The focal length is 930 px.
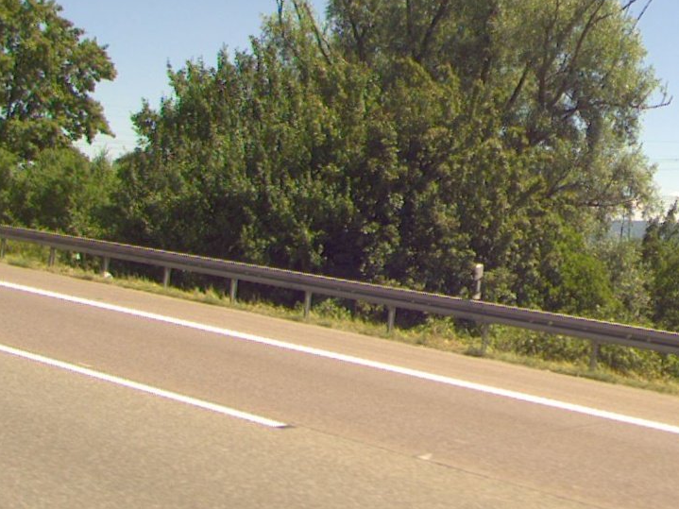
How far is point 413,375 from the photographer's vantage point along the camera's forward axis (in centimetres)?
1194

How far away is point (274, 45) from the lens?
1017 inches

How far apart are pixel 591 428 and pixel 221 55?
19.0 m

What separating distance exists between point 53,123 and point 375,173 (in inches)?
773

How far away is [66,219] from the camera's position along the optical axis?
97.1 ft

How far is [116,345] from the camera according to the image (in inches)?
443

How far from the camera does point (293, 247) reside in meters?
20.7

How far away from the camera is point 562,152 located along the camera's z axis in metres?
28.7

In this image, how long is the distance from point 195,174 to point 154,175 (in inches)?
38.0

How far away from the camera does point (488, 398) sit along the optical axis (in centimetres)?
1025

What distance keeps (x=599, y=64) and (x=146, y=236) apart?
501 inches

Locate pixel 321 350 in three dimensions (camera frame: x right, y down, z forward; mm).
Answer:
(-202, 1270, 13024)

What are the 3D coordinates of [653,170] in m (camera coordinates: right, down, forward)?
(9.84, -2.56, 28.17)

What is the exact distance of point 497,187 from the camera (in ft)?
66.5

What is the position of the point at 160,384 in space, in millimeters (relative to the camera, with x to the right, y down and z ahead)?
(-1588, 1143, 8961)

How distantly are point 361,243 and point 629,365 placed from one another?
6853 millimetres

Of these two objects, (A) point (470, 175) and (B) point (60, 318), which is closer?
(B) point (60, 318)

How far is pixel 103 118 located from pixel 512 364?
1172 inches

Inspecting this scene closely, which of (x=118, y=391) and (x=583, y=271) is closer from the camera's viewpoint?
(x=118, y=391)

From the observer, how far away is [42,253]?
2690cm

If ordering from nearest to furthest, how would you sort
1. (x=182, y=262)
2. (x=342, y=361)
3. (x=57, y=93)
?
(x=342, y=361) < (x=182, y=262) < (x=57, y=93)

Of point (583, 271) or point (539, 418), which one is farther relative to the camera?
point (583, 271)

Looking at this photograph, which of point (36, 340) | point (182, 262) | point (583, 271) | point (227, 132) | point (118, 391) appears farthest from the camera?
point (227, 132)
